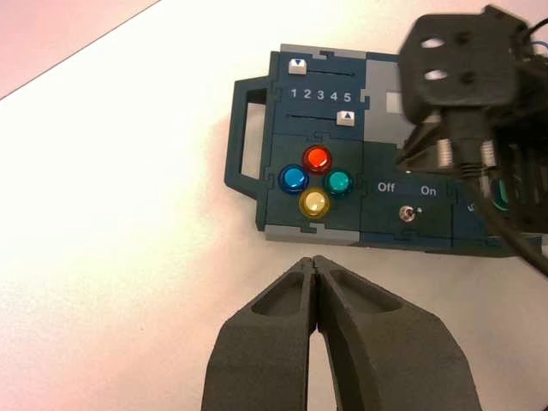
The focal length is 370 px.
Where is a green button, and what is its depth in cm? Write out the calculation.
Position in the image: (338, 180)
Edge pixels: (324, 182), (352, 182)
Apparent span = 352 - 324 = 28 px
Real span: about 2.9 cm
Depth = focal length * real span / apparent span = 370 * 2.9 / 28 = 38.3 cm
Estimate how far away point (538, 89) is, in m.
0.194
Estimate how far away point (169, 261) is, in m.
0.460
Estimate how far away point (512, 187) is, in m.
0.225
